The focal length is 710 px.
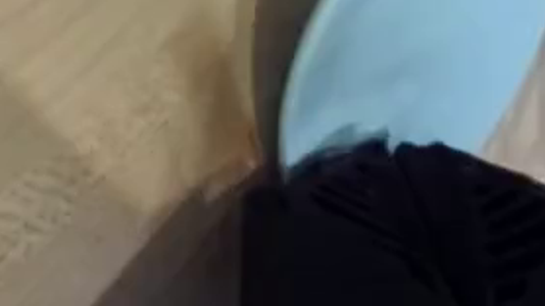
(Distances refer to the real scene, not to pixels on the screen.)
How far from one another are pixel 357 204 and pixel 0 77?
0.294 feet

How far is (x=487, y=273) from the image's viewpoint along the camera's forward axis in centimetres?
14.7

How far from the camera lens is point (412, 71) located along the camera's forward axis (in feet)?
0.639

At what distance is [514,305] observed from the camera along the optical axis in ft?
0.460

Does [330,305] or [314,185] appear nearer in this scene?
[330,305]

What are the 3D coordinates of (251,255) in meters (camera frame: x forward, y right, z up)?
(0.149, -0.004, -0.021)

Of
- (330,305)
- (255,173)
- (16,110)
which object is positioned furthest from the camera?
(255,173)

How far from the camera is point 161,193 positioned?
145 mm

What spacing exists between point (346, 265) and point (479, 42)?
90 millimetres

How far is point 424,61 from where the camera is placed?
7.70 inches

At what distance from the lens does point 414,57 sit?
0.633 ft

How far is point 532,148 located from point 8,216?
1.319 feet

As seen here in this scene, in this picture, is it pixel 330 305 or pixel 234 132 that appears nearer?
pixel 330 305

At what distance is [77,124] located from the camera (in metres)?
0.122

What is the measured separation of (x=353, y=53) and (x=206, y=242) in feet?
0.196

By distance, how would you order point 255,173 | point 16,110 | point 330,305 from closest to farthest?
point 16,110, point 330,305, point 255,173

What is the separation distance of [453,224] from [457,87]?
57 millimetres

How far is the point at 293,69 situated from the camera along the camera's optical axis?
0.595 ft

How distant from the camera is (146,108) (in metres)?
0.137

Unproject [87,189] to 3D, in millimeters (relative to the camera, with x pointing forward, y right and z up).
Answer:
(127, -33, -6)

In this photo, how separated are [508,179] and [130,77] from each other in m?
0.096

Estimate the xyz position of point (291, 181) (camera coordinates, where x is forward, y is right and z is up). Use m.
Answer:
(0.181, 0.005, -0.007)

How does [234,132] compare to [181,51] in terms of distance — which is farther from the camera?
[234,132]
